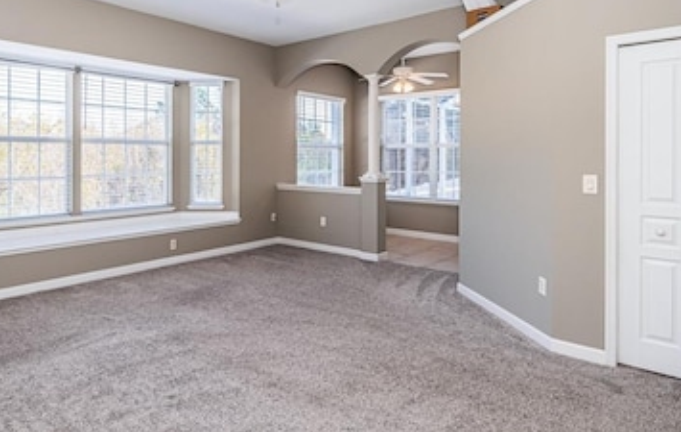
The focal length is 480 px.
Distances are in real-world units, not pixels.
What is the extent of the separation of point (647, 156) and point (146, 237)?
452 cm

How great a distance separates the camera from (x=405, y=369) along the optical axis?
3.25 m

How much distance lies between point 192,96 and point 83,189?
189cm

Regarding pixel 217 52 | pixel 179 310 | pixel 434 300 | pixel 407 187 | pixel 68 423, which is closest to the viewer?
pixel 68 423

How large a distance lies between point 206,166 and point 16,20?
3.02 meters

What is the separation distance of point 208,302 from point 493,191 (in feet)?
8.81

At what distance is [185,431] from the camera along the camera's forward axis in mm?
2351

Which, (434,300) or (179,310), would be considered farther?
(434,300)

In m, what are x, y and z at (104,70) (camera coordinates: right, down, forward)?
(-2.76, -1.70, 5.11)

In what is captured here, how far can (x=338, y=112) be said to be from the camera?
29.0 ft

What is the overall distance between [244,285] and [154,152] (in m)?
2.29

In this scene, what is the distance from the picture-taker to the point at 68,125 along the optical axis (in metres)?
4.89

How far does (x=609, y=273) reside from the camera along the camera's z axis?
11.5ft

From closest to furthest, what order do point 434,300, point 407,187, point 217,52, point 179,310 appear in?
point 179,310 → point 434,300 → point 217,52 → point 407,187

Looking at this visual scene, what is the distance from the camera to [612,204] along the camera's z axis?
11.3 feet

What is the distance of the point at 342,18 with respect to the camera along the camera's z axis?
554 centimetres

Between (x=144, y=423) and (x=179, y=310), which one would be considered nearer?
(x=144, y=423)

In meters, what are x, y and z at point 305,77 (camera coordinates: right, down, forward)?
(-0.62, -2.30, 7.83)

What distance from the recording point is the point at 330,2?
4933mm

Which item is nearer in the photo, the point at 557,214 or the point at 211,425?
the point at 211,425

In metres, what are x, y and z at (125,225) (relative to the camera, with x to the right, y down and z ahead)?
(-2.55, 0.11, 5.39)

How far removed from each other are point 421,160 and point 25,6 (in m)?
6.43

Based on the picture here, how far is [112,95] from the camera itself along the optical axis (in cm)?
533
